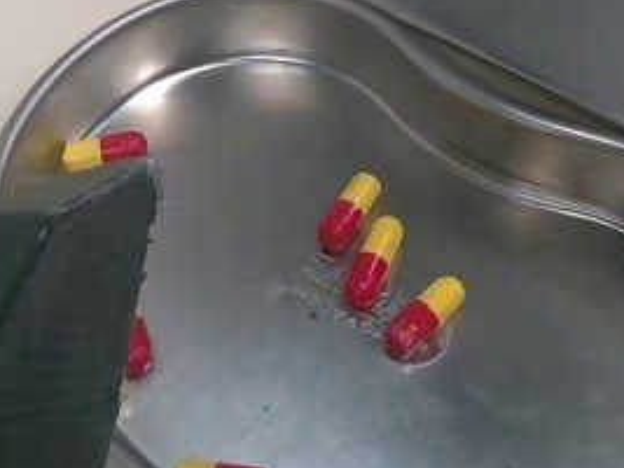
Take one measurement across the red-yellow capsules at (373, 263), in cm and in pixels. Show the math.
Actual size ≈ 2.2 cm
Endpoints: (355, 310), (391, 218)
Size in pixels = √((391 - 355)² + (310 - 218)²) = 99 px
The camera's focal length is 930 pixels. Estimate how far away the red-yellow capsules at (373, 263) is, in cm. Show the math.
Distance = focal length × actual size / size in pixels = 930 × 2.2 / 99 = 20.7 cm
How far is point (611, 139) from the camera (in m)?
0.206
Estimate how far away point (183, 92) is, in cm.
23.3
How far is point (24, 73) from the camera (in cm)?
23.7
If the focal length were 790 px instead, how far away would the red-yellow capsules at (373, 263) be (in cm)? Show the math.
Distance = focal length × actual size / size in pixels = 790 × 2.2 / 99 = 17.6 cm
